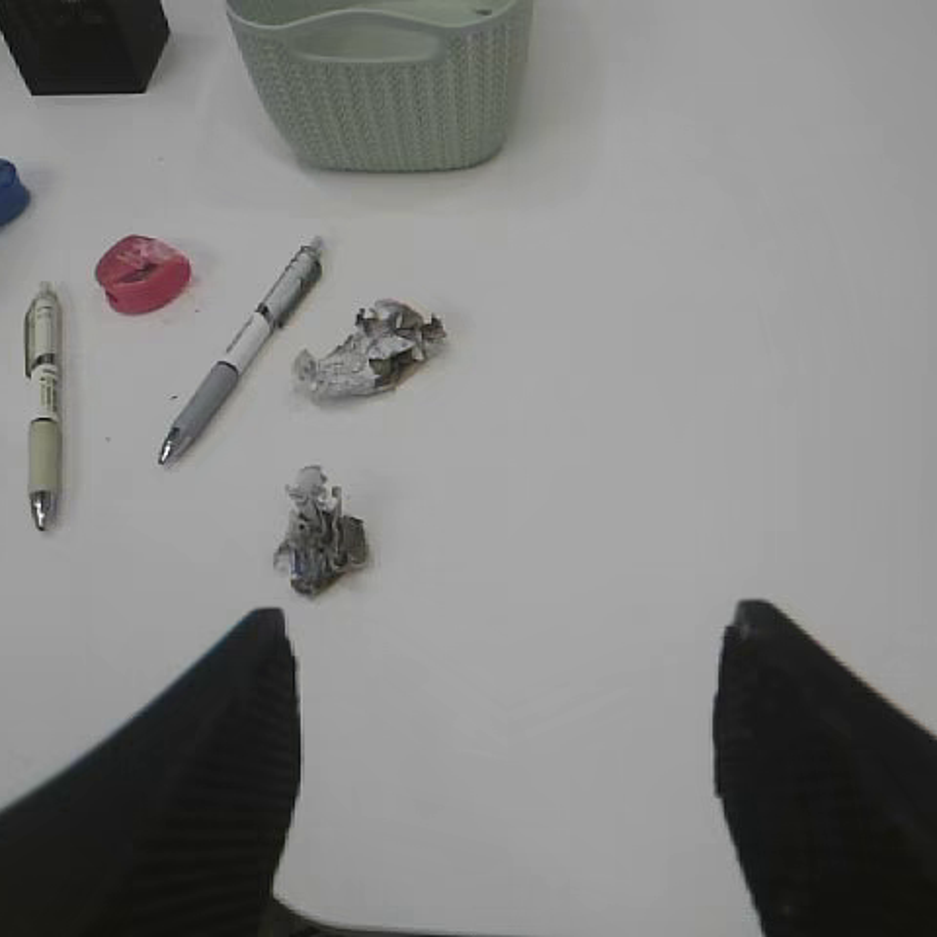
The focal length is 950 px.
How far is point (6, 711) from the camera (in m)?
0.351
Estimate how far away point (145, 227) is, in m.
0.513
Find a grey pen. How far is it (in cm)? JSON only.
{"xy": [301, 274], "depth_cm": 47.4}
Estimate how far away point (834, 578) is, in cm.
37.1
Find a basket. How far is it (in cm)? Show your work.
Position in the image: (379, 86)
Opposite edges: (256, 85), (518, 85)
Span in pixels = 518 − 256 = 262 px
Real span ≈ 13.3 cm
Depth = focal length × real span / span in pixels = 950 × 13.3 / 262 = 48.2 cm
